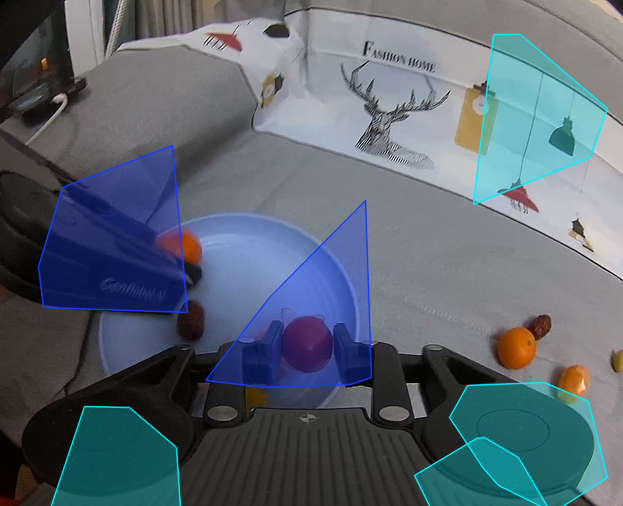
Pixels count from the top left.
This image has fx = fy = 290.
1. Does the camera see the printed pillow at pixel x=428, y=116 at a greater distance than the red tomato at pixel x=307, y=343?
Yep
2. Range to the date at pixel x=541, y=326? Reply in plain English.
Estimated at 0.210 m.
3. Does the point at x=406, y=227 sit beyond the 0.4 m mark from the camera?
Nope
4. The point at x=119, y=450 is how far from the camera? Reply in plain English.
Roughly 0.038 m.
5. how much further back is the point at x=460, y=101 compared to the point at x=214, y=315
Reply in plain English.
About 0.167 m further away.
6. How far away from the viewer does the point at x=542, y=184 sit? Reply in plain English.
It's 0.361 m away.
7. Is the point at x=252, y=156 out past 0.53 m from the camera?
Nope
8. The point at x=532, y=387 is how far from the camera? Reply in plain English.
0.183 m.
